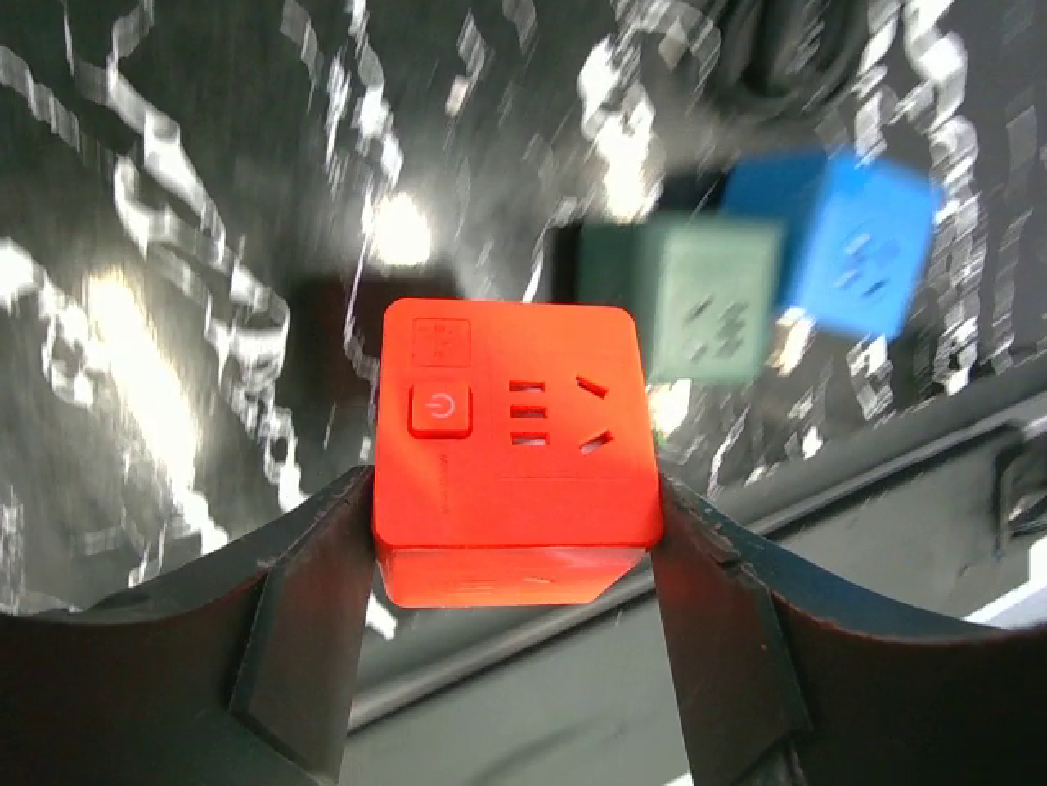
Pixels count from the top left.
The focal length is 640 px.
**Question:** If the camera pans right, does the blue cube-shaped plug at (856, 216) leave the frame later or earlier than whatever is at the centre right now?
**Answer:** Later.

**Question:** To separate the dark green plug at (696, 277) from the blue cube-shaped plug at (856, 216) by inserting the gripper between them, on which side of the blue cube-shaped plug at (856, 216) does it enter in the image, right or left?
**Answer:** Left.

